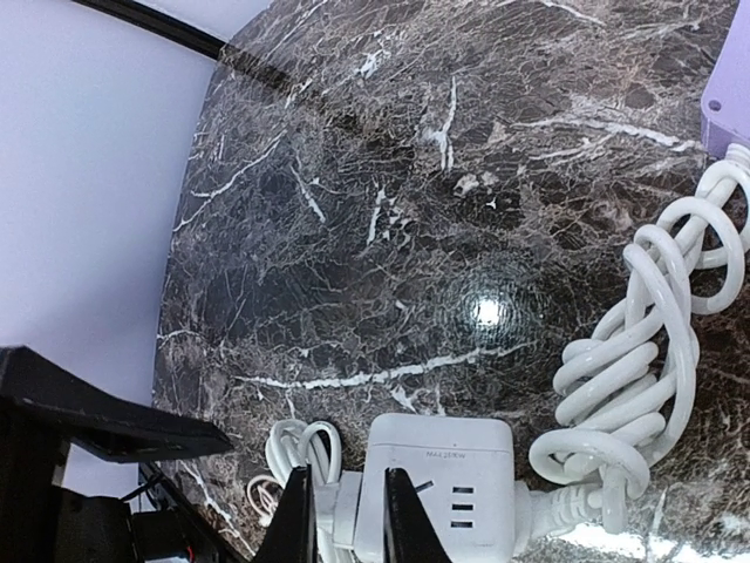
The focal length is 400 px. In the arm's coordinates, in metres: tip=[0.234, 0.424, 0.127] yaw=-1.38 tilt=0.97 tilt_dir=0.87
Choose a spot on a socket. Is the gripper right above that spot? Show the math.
Socket: pixel (440, 475)
Spot straight below the gripper: (365, 486)
Gap right in the picture ≈ -0.006 m (measured in the arm's xy plane; from this camera angle, the point appears right of the landing spot)
Gap up in the picture ≈ -0.007 m (measured in the arm's xy plane; from this camera angle, the point appears above the landing spot)
Picture right, in the arm's axes = (cos(yaw), sin(yaw)) = (cos(-1.38), sin(-1.38)) = (0.190, -0.982)
Picture up, in the arm's axes = (-sin(yaw), cos(yaw)) = (0.982, 0.190)
Move = gap right × picture right + gap up × picture up = -0.006 × (0.190, -0.982) + (-0.007) × (0.982, 0.190) = (-0.008, 0.005) m
Goal = tip + move = (0.234, 0.424) + (-0.008, 0.005) = (0.226, 0.429) m
Length of the move = √((-0.008)² + 0.005²) = 0.009 m
Lined up (within 0.02 m)? 0.009 < 0.02, so yes
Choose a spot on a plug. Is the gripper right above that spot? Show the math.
Plug: pixel (565, 507)
Spot straight below the gripper: (365, 486)
Gap right in the picture ≈ 0.031 m
Gap up in the picture ≈ -0.024 m
Picture right, in the arm's axes = (cos(yaw), sin(yaw)) = (cos(-1.38), sin(-1.38)) = (0.190, -0.982)
Picture up, in the arm's axes = (-sin(yaw), cos(yaw)) = (0.982, 0.190)
Move = gap right × picture right + gap up × picture up = 0.031 × (0.190, -0.982) + (-0.024) × (0.982, 0.190) = (-0.018, -0.035) m
Goal = tip + move = (0.234, 0.424) + (-0.018, -0.035) = (0.216, 0.389) m
Length of the move = √((-0.018)² + (-0.035)²) = 0.039 m
Lined up (within 0.02 m)? 0.039 ≥ 0.02, so no
